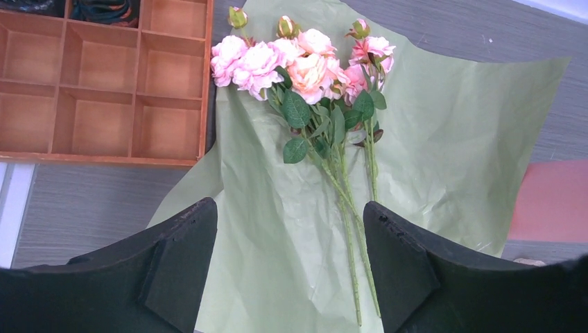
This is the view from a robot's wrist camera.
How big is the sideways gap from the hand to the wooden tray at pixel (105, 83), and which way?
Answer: left by 10.0 in
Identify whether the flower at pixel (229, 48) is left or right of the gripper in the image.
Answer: left
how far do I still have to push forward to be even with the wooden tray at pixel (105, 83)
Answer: about 10.5 in
